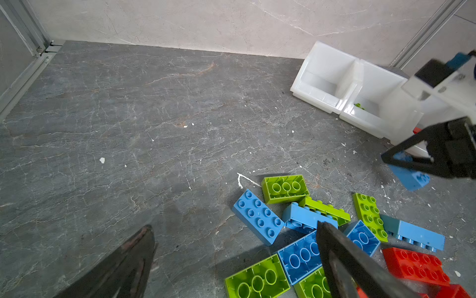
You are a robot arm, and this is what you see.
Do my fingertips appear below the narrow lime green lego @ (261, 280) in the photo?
No.
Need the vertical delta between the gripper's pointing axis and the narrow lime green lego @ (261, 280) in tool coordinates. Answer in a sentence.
The up/down offset of the narrow lime green lego @ (261, 280) from the tool axis, in the gripper frame, is 116 millimeters down.
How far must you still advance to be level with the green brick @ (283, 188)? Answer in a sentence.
Only counting the approach direction, the green brick @ (283, 188) is forward of the fingertip plane by 125 millimeters.
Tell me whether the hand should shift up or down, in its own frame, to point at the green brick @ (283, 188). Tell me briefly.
It's down.
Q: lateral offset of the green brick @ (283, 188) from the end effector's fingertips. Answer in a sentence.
Measured sideways from the fingers, the position of the green brick @ (283, 188) is 68 millimeters right.
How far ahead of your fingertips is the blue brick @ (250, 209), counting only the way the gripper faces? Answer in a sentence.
For the fingertips to be even with the blue brick @ (250, 209), the arm must advance 96 millimeters.
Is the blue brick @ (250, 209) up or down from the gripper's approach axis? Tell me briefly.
Go down.
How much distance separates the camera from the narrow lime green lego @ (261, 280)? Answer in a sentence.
The camera sees the narrow lime green lego @ (261, 280) at a depth of 177 millimeters.
